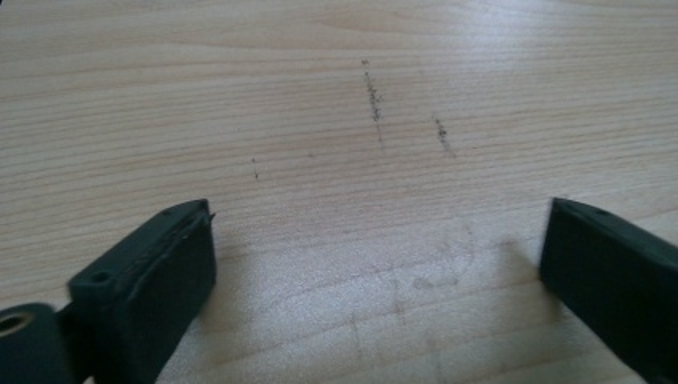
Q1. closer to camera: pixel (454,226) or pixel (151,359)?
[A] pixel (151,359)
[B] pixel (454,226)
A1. A

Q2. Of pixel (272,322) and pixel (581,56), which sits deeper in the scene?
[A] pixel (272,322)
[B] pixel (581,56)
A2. B

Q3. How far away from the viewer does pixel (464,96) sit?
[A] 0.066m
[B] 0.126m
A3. B

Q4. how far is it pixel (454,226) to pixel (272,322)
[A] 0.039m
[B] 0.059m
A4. B

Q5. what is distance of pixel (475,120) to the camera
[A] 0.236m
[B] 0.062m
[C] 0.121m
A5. C

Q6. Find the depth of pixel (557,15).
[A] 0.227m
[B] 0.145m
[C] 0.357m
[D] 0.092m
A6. B

